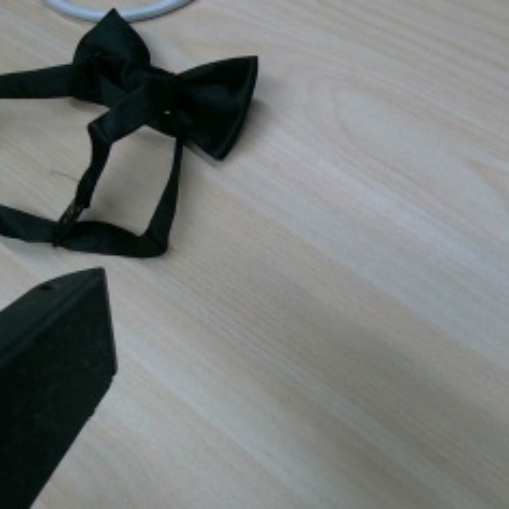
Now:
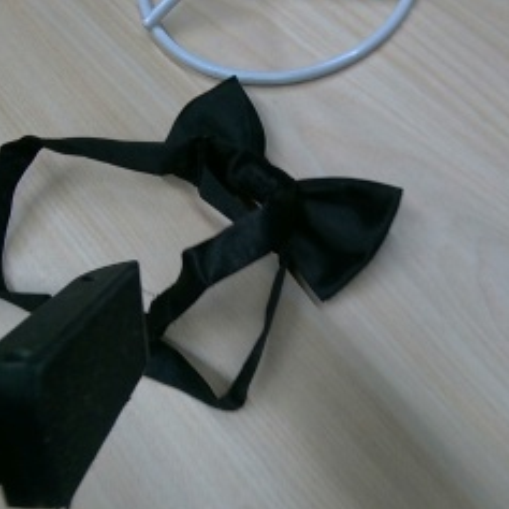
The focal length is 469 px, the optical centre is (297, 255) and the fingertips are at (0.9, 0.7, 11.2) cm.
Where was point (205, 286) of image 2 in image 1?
[108, 145]
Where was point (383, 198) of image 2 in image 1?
[243, 67]
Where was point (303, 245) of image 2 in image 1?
[191, 121]
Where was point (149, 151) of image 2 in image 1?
[54, 76]
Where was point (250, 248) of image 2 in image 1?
[139, 113]
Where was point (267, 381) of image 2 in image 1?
[185, 230]
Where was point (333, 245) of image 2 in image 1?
[213, 111]
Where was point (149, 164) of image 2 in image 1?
[57, 88]
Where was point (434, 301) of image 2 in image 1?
[306, 141]
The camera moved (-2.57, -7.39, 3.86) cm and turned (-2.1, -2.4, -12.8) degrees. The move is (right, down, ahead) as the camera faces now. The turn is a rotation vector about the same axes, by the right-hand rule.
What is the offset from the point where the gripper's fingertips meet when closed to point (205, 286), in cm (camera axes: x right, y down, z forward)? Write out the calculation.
Match in image 1: (108, 145)
Lens distortion: small
With the camera's turn undone = (108, 145) rotated by (2.1, 2.4, 12.8) degrees = (159, 92)
Shift in y = 92 - 286 = -194 px
Pixels from centre = 92 - 255 = -163 px
Depth = (focal length * move down - pixels from centre * move ahead) / shift = (469 * (-7.39) - (-163) * 3.86) / (-194) = (-3465.91 - (-629.18)) / (-194) = -2836.73 / (-194) = 14.6 cm
Right of the camera = (x - centre x) * depth / focal length = (205 - 297) * 14.6 / 469 = -2.9 cm
Down from the camera = (y - centre y) * depth / focal length = (286 - 255) * 14.6 / 469 = 1.0 cm
From the fingertips = (right, down, depth) - fingertips = (-2.9, 1.0, 14.6) - (0.9, 0.7, 11.2) = (-3.8, 0.3, 3.4) cm
Between the fingers? no
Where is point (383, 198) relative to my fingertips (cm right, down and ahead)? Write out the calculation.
Match in image 1: (243, 67)
Lens distortion: small
With the camera's turn undone = (243, 67) rotated by (2.1, 2.4, 12.8) degrees = (307, 42)
Shift in y = 42 - 198 = -156 px
Pixels from centre = 42 - 255 = -213 px
Depth = (focal length * move down - pixels from centre * move ahead) / shift = (469 * (-7.39) - (-213) * 3.86) / (-156) = (-3465.91 - (-822.18)) / (-156) = -2643.73 / (-156) = 16.9 cm
Right of the camera = (x - centre x) * depth / focal length = (383 - 297) * 16.9 / 469 = 3.1 cm
Down from the camera = (y - centre y) * depth / focal length = (198 - 255) * 16.9 / 469 = -2.1 cm
From the fingertips = (right, down, depth) - fingertips = (3.1, -2.1, 16.9) - (0.9, 0.7, 11.2) = (2.2, -2.8, 5.7) cm
Between the fingers? no
